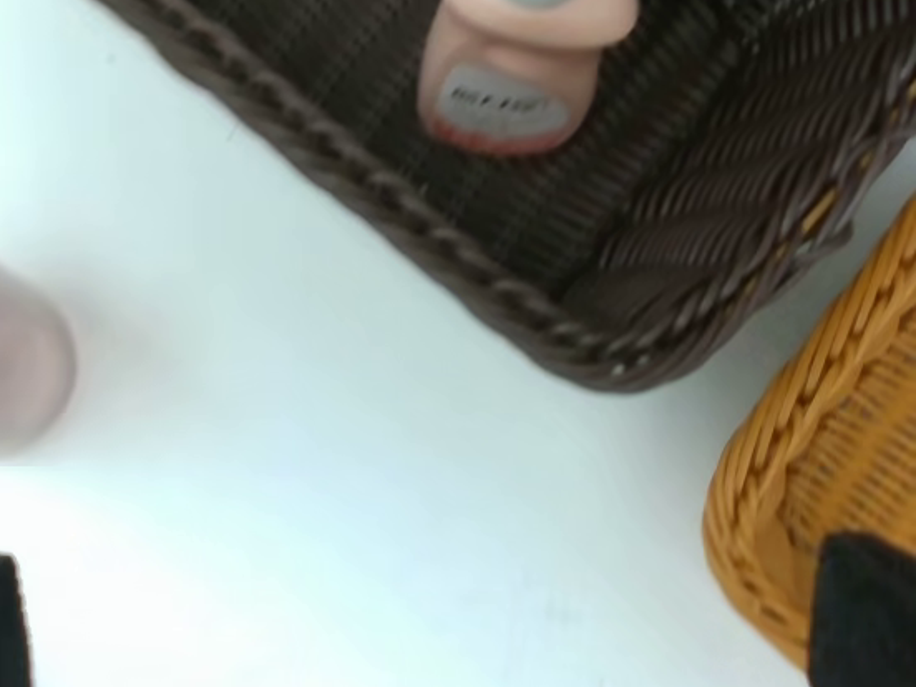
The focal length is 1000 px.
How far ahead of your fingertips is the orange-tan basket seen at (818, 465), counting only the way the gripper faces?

The orange-tan basket: 19.9 cm.

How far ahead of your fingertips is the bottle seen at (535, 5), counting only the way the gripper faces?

The bottle seen at (535, 5): 16.3 cm.

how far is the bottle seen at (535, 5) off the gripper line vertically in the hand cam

Approximately 5.5 cm up.

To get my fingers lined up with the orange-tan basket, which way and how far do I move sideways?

My estimate is 14.3 cm to the right.

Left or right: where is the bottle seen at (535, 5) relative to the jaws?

Going by the photo, right.

